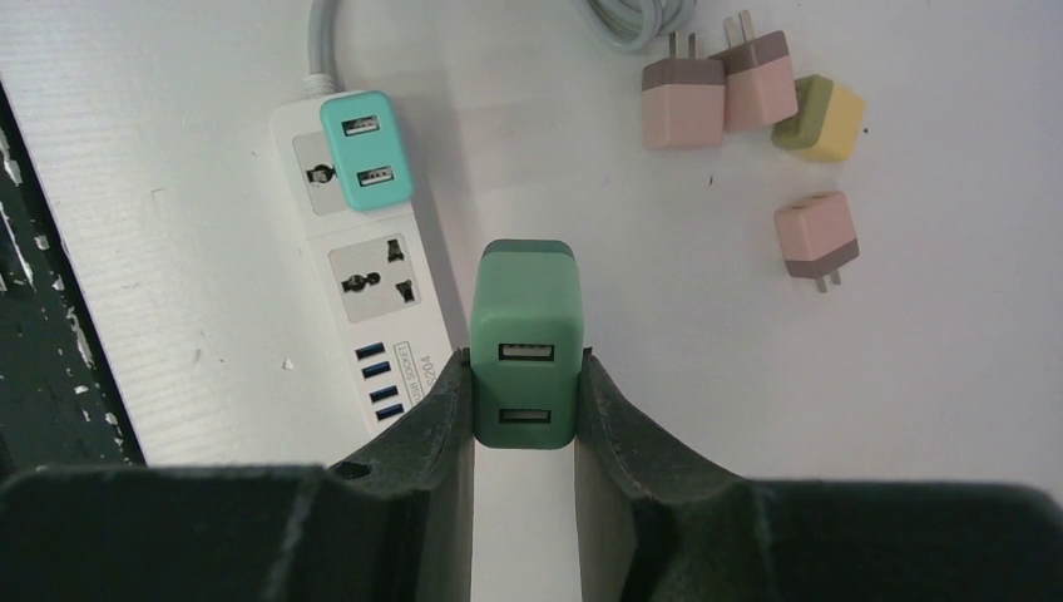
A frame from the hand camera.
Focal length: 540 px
Q: Ranking the white power strip and the teal USB charger at (364, 134) by distance from the camera, which comes out farther?
A: the white power strip
Q: Calculate the distance from the teal plug at (525, 354) to the white power strip at (366, 250). No need to be exact.
A: 0.14 m
Q: Check whether the teal USB charger at (364, 134) measures more than 0.01 m from side to side. (yes/no)
A: yes
Q: Across, is the teal plug at (525, 354) bigger than 0.012 m? (yes/no)
A: yes
